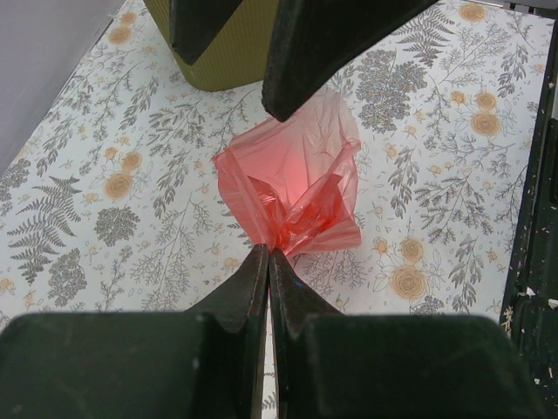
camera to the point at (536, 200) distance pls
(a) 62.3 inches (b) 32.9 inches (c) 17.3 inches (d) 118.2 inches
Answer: (c)
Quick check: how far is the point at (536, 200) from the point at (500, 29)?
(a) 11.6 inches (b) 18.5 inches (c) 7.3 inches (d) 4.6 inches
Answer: (a)
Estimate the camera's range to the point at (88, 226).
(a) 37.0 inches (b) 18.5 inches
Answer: (b)
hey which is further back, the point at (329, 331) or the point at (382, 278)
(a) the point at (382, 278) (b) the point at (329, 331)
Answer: (a)
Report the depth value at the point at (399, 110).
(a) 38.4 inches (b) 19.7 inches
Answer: (b)
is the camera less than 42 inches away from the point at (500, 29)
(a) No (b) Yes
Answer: (b)
